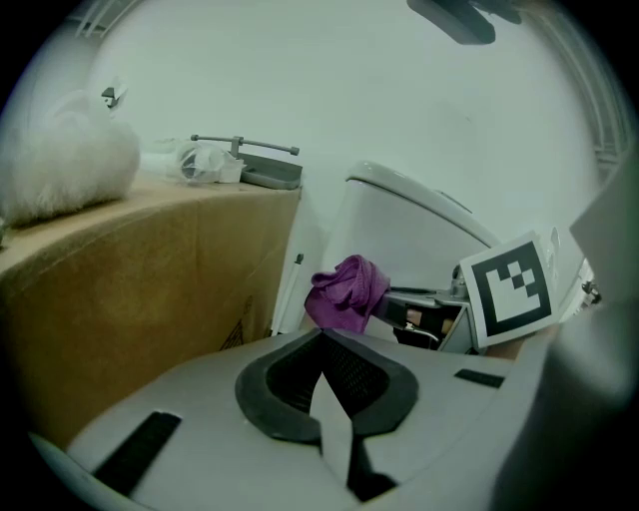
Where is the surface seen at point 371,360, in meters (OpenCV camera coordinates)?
(0.025, 0.052, 0.063)

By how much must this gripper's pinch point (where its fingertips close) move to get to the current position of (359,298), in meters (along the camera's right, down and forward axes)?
(0.030, -0.010, 0.032)

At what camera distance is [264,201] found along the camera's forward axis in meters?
0.172

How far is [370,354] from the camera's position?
0.224 feet

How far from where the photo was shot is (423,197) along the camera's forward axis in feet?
0.545

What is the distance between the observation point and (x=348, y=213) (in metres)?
0.193

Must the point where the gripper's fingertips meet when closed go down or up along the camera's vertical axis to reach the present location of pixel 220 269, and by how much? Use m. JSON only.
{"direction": "up", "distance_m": 0.039}

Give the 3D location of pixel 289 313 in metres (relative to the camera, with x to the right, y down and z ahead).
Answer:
(-0.121, 0.227, 0.547)

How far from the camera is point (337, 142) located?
0.325 meters

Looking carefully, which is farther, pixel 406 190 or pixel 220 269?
pixel 406 190

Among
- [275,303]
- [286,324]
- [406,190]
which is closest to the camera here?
[406,190]

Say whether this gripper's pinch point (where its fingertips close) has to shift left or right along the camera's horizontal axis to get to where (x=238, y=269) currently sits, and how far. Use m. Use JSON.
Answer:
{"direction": "left", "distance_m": 0.108}

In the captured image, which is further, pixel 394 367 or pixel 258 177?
pixel 258 177

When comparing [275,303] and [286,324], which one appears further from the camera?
[286,324]

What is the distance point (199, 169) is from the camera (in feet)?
0.503

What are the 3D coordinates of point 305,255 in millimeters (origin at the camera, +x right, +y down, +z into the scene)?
(-48, 4, 458)

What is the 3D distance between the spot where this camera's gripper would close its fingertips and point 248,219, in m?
0.132

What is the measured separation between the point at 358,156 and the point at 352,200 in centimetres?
23.7

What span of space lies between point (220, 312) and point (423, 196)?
0.948 ft

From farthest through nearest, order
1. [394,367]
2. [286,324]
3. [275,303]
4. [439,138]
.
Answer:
[286,324] → [275,303] → [439,138] → [394,367]

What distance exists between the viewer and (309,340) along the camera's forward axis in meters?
0.088

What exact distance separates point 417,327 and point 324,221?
1.125ft

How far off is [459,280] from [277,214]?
0.264 meters

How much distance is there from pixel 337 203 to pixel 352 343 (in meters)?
0.361

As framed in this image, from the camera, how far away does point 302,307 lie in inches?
21.06

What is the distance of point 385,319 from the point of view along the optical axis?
140 mm

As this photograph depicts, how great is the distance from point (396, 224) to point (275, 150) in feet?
1.174
